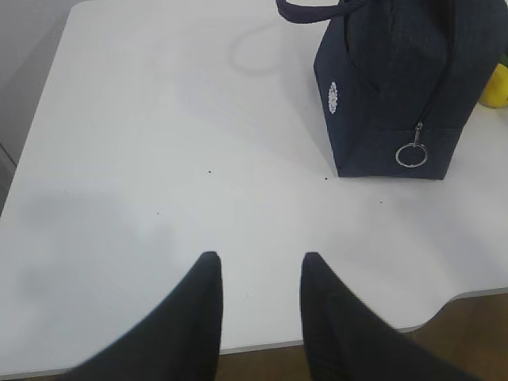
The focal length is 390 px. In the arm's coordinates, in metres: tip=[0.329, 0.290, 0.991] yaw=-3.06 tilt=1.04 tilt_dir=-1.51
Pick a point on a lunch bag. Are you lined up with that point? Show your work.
Lunch bag: pixel (397, 88)
Going straight down, the gripper lands: below the image
Offset right in the image: about 0.124 m
Offset up in the image: about 0.225 m
Image right, in the arm's axes = (cos(yaw), sin(yaw)) = (cos(-3.06), sin(-3.06)) = (-0.997, -0.082)
Image up, in the arm's axes = (-sin(yaw), cos(yaw)) = (0.082, -0.997)
Move = offset right * image right + offset up * image up = 0.124 * (-0.997, -0.082) + 0.225 * (0.082, -0.997) = (-0.105, -0.234) m
Goal = tip + move = (0.329, 0.290) + (-0.105, -0.234) = (0.224, 0.056) m
Distance to move = sqrt((-0.105)^2 + (-0.234)^2) = 0.256 m
Lined up (within 0.02 m)? 0.256 >= 0.02, so no
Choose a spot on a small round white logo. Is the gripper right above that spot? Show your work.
Small round white logo: pixel (333, 97)
Going straight down, the gripper lands: below the image
Offset right in the image: about 0.093 m
Offset up in the image: about 0.300 m
Image right, in the arm's axes = (cos(yaw), sin(yaw)) = (cos(-3.06), sin(-3.06)) = (-0.997, -0.082)
Image up, in the arm's axes = (-sin(yaw), cos(yaw)) = (0.082, -0.997)
Move = offset right * image right + offset up * image up = 0.093 * (-0.997, -0.082) + 0.300 * (0.082, -0.997) = (-0.068, -0.307) m
Goal = tip + move = (0.329, 0.290) + (-0.068, -0.307) = (0.261, -0.017) m
Distance to move = sqrt((-0.068)^2 + (-0.307)^2) = 0.314 m
Lined up (within 0.02 m)? 0.314 >= 0.02, so no
